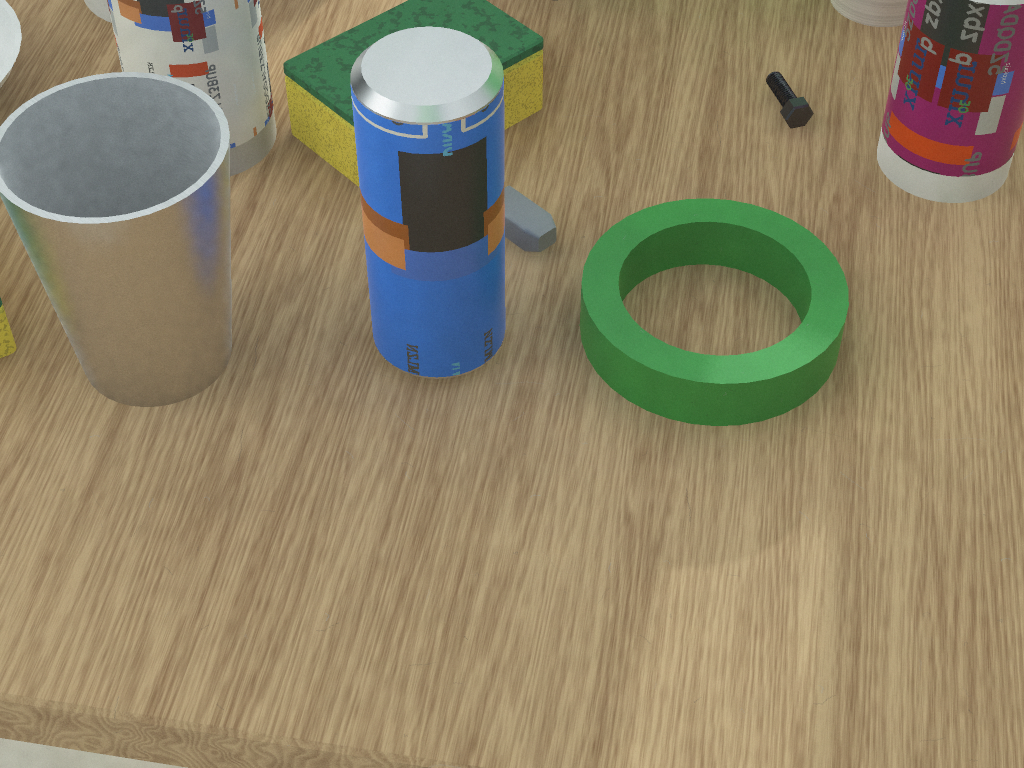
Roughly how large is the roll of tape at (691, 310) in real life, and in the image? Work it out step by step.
True size ≈ 10.2 cm
Edges: (581, 300), (844, 324)
Size in pixels = √((844 − 581)² + (324 − 300)²) = 264 px
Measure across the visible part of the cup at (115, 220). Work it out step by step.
True size ≈ 12.5 cm
Edges: (114, 72), (117, 401)
Size in pixels = √((117 − 114)² + (401 − 72)²) = 329 px
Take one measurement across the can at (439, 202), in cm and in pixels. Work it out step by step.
True size ≈ 5.2 cm
Edges: (361, 203), (504, 202)
Size in pixels = √((504 − 361)² + (203 − 202)²) = 143 px
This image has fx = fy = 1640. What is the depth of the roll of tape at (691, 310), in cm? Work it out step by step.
Depth = focal length × true size ÷ size in pixels = 1640 × 10.2 ÷ 264 = 63.4 cm
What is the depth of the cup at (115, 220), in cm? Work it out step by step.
Depth = focal length × true size ÷ size in pixels = 1640 × 12.5 ÷ 329 = 62.3 cm
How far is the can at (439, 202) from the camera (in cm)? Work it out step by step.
Depth = focal length × true size ÷ size in pixels = 1640 × 5.2 ÷ 143 = 59.6 cm
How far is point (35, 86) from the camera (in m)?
0.77
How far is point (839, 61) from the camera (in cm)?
78.5
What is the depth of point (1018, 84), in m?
0.67
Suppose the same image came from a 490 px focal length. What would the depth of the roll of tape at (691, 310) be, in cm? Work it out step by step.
Depth = focal length × true size ÷ size in pixels = 490 × 10.2 ÷ 264 = 18.9 cm
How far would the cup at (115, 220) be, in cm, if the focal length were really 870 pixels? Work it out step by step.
Depth = focal length × true size ÷ size in pixels = 870 × 12.5 ÷ 329 = 33.1 cm
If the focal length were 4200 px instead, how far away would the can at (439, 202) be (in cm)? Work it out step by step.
Depth = focal length × true size ÷ size in pixels = 4200 × 5.2 ÷ 143 = 152.7 cm
